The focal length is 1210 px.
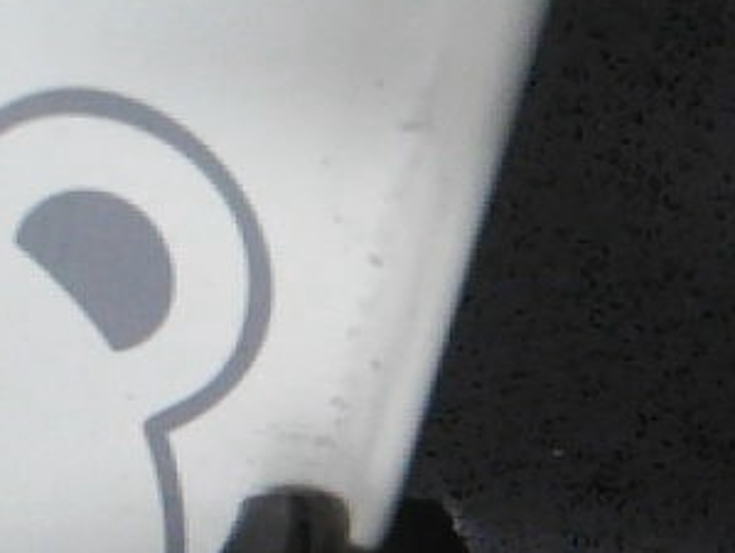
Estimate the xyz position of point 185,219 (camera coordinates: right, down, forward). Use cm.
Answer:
(-1.8, -0.6, 11.9)

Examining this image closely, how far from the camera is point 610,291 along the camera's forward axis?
9.94 inches

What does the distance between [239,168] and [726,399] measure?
160 mm

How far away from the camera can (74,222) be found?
0.118 metres

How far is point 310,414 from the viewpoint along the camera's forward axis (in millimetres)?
122

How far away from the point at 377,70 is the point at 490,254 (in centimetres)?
14.0

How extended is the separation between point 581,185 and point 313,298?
0.463ft

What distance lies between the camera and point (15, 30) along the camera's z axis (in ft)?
0.385

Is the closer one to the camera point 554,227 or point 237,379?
point 237,379

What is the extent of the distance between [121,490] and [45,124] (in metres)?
0.038

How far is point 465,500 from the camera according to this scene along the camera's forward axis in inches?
10.11

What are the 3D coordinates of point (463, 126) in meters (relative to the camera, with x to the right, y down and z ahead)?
(0.010, -0.016, 0.128)

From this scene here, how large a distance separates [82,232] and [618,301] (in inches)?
6.15

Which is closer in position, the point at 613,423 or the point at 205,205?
the point at 205,205

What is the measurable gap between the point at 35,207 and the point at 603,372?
6.28 inches

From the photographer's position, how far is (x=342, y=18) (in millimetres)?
117

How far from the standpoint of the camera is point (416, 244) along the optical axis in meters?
0.128

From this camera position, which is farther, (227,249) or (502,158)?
(502,158)

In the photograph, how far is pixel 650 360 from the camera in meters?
0.252

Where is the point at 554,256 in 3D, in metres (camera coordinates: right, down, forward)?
(0.039, -0.004, 0.254)

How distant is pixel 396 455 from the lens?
0.405 ft
